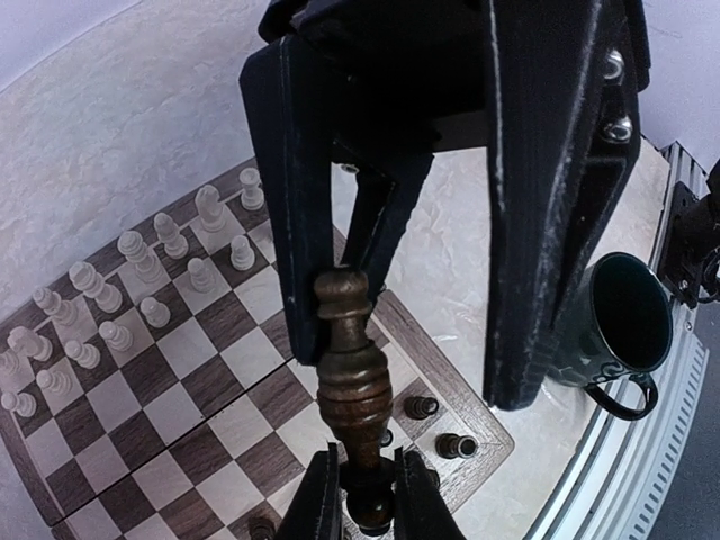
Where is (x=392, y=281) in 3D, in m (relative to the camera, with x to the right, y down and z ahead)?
(0.023, 0.009, 0.299)

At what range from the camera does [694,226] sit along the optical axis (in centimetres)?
35.6

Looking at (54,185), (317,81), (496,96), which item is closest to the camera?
(496,96)

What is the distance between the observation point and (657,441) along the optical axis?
10.99 inches

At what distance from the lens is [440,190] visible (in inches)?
13.48

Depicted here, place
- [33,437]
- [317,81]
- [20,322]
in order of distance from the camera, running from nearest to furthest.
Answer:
[317,81] → [33,437] → [20,322]

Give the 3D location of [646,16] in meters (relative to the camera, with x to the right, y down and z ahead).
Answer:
(0.417, -0.372, 0.391)

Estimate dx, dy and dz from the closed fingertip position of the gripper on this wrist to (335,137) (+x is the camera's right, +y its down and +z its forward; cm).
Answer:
(-0.8, -8.4, 0.2)

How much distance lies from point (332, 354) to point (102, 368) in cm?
21.0

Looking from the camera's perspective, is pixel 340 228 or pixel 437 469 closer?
pixel 437 469

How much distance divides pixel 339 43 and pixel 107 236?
27.2 cm

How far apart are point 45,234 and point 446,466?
14.06 inches

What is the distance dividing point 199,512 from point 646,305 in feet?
1.13

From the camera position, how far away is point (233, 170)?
0.31m

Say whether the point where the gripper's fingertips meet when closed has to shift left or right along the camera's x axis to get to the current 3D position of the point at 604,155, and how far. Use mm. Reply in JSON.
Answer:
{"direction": "right", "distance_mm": 52}

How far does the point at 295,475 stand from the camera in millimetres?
211

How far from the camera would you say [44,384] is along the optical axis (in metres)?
0.18

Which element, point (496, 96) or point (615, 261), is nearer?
point (496, 96)

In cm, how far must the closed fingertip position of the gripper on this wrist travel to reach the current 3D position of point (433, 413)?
13.3

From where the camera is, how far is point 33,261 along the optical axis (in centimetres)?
25.0

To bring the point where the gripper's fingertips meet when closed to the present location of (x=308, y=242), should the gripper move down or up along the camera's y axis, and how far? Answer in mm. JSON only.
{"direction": "up", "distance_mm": 57}

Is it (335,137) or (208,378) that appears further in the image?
(208,378)

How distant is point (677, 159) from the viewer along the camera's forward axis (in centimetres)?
47.6

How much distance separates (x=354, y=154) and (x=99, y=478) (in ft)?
0.79

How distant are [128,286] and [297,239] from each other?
209 mm

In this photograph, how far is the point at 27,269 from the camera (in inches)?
9.71

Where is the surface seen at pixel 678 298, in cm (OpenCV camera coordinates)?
(35.8, 3.2, 34.8)
